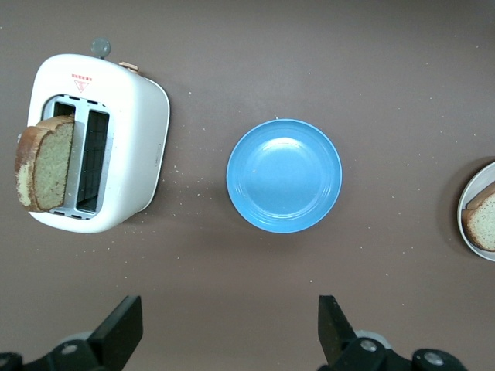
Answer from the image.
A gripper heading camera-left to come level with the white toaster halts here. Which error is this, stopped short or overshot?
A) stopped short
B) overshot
A) stopped short
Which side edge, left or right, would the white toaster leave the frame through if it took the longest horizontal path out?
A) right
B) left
A) right
